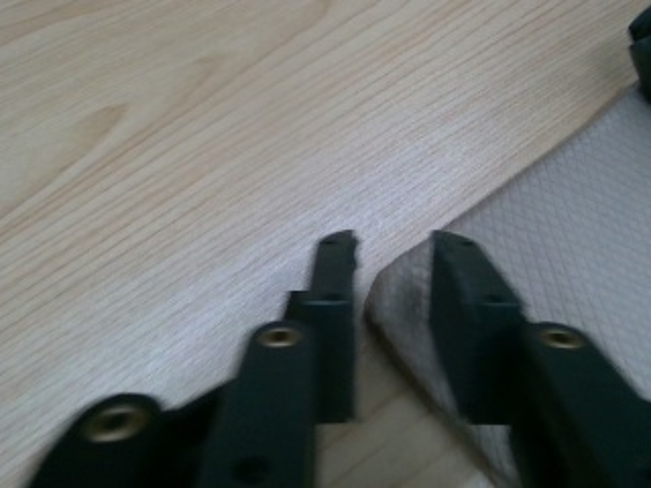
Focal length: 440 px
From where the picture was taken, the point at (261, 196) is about 5 inches away.
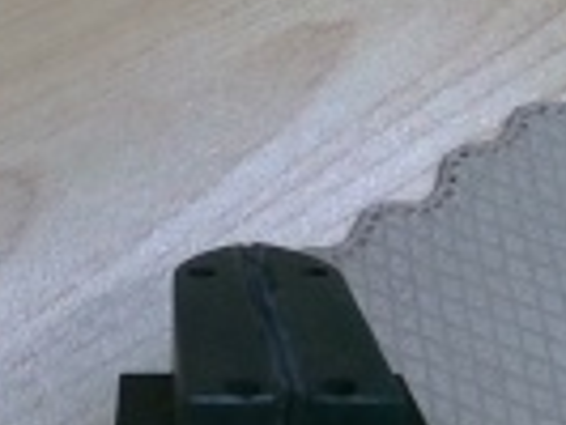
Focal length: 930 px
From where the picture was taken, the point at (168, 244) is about 5 inches away.
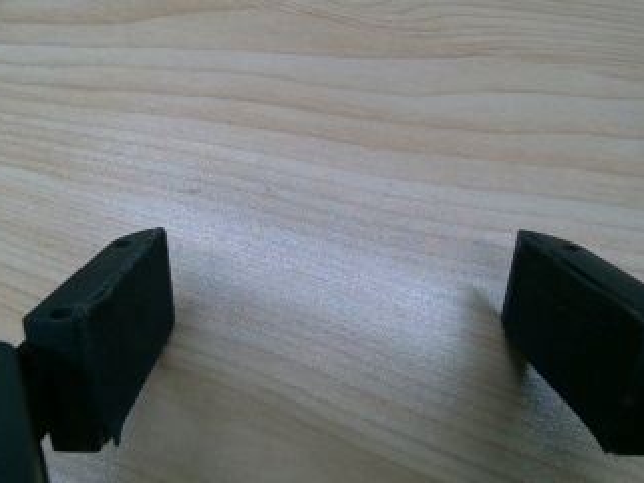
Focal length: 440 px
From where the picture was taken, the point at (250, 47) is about 6 inches away.
